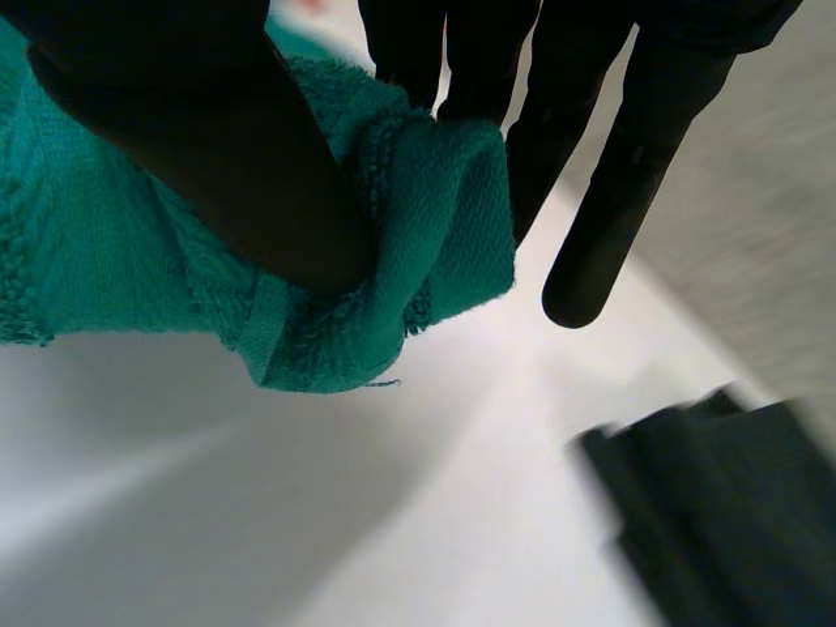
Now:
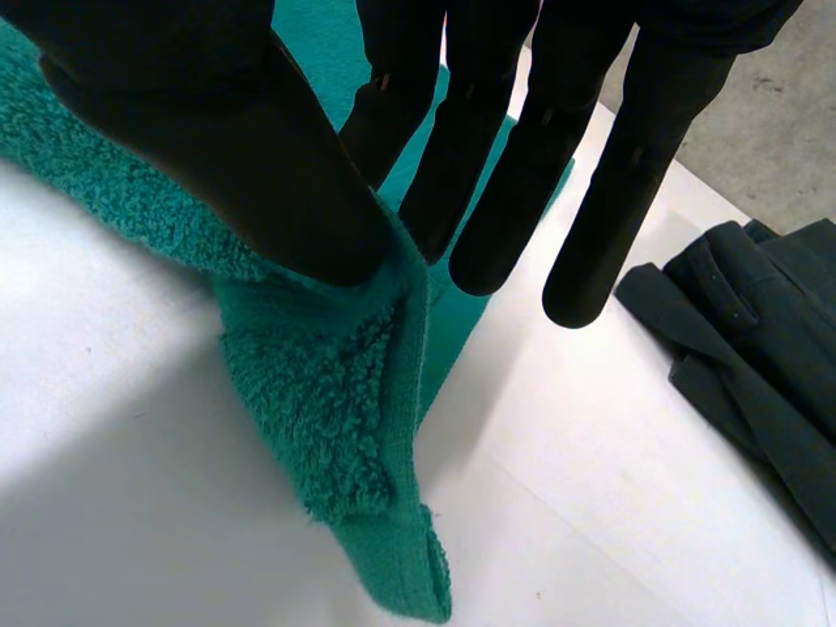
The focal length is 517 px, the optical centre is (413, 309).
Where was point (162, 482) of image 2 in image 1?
[123, 596]
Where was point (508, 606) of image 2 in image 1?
out of view
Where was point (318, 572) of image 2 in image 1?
out of view
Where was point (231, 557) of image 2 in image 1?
out of view
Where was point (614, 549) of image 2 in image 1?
out of view
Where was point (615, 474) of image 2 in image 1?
out of view
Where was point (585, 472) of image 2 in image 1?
out of view
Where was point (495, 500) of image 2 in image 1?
out of view
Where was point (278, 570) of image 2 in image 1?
out of view
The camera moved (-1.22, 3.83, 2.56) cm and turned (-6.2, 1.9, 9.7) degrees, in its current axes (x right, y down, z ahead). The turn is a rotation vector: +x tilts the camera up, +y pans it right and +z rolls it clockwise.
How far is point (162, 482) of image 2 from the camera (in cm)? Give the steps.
Same point in image 1: (123, 596)
Lens distortion: small
With the camera's turn undone = (123, 596) rotated by (6.2, -1.9, -9.7) degrees = (164, 574)
Shift in y = 574 − 482 = 92 px
Pixels from centre = 574 − 309 = 265 px
Depth = (focal length × move down − pixels from centre × move ahead) / shift = (517 × 3.83 − 265 × 2.56) / 92 = (1980.11 − 678.4) / 92 = 1301.71 / 92 = 14.1 cm
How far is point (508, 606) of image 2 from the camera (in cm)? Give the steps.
Same point in image 1: out of view, so can't triangulate
Estimated depth ≈ 16.2 cm
